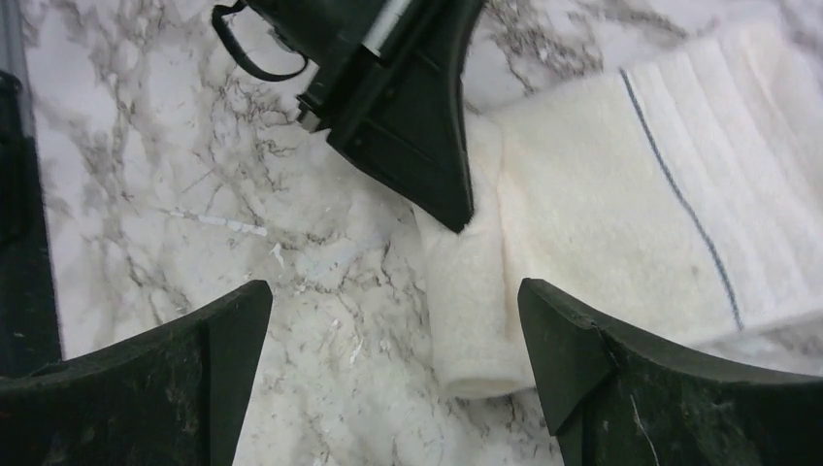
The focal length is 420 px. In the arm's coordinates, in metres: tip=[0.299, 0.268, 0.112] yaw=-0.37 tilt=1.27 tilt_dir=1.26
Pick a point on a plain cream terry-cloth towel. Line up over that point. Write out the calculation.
Plain cream terry-cloth towel: pixel (646, 170)
Going straight down, the gripper lands at: (427, 324)
Offset right in the image ≈ 0.123 m
Offset up in the image ≈ 0.081 m
Image right, in the arm's axes = (cos(yaw), sin(yaw)) = (cos(-0.37), sin(-0.37)) = (0.932, -0.362)
Image up, in the arm's axes = (-sin(yaw), cos(yaw)) = (0.362, 0.932)
Move = offset right × image right + offset up × image up = 0.123 × (0.932, -0.362) + 0.081 × (0.362, 0.932) = (0.144, 0.031) m
New position = tip + move = (0.299, 0.268) + (0.144, 0.031) = (0.443, 0.299) m
Distance to move = √(0.144² + 0.031²) = 0.147 m
Lined up before the move (within 0.02 m)? 0.147 ≥ 0.02, so no
